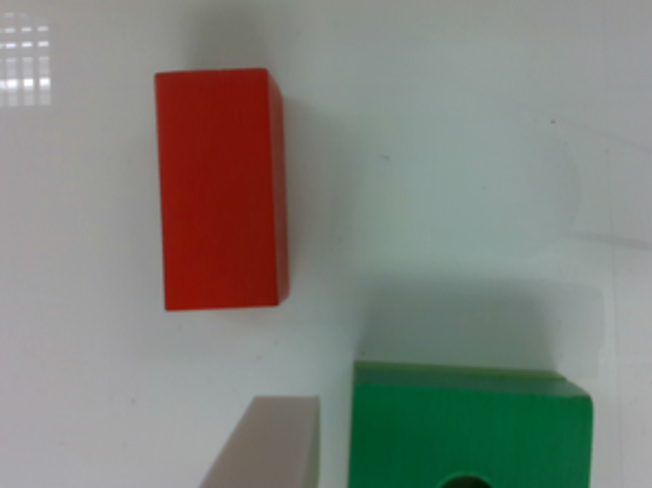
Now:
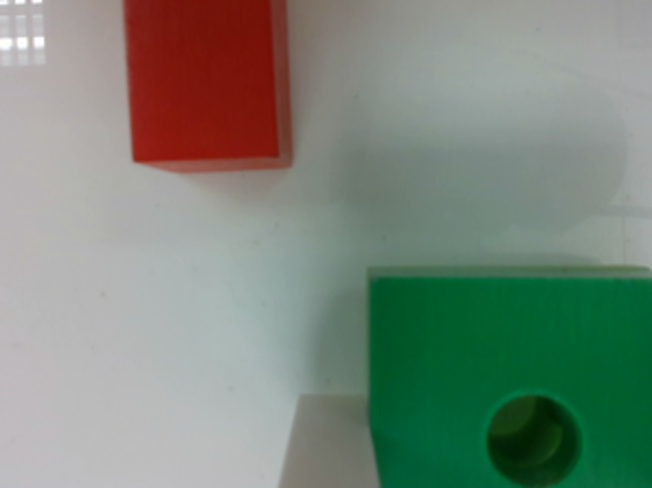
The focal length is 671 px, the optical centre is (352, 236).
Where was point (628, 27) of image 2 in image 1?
[558, 186]
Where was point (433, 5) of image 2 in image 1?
[402, 169]
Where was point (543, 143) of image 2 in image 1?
[492, 277]
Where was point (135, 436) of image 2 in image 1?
out of view
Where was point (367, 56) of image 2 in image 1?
[350, 208]
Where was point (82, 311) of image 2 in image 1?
[118, 415]
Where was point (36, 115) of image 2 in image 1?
[83, 258]
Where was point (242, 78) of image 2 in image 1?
[250, 246]
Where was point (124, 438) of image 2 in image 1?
out of view
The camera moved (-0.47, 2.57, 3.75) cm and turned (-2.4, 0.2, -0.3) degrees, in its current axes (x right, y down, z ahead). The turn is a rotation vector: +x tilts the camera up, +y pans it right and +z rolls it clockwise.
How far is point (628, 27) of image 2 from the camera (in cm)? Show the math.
Match in image 1: (558, 186)
Lens distortion: small
Without the rotation = (558, 186) rotated by (2.4, -0.2, 0.3) degrees = (557, 159)
Parallax in y = 159 - 27 = 132 px
Pixels from centre = 159 - 236 = -77 px
Depth = (focal length · move down - pixels from centre · move ahead) / parallax = (671 · 2.57 - (-77) · 3.75) / 132 = (1724.47 - (-288.75)) / 132 = 2013.22 / 132 = 15.3 cm
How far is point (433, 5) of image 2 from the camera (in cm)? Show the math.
Match in image 1: (402, 169)
Lens distortion: small
Without the rotation = (402, 169) rotated by (2.4, -0.2, 0.3) degrees = (400, 141)
Parallax in y = 141 - 5 = 136 px
Pixels from centre = 141 - 236 = -95 px
Depth = (focal length · move down - pixels from centre · move ahead) / parallax = (671 · 2.57 - (-95) · 3.75) / 136 = (1724.47 - (-356.25)) / 136 = 2080.72 / 136 = 15.3 cm
